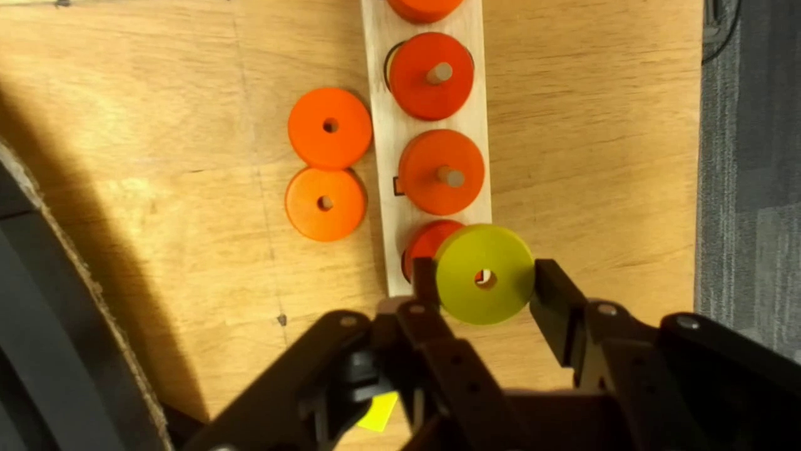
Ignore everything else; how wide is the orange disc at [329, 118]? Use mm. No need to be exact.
about 36 mm

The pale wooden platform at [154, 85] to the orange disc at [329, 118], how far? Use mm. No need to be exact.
about 79 mm

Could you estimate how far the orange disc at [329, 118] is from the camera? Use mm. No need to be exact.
about 204 mm

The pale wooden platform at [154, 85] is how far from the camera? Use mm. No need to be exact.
about 204 mm

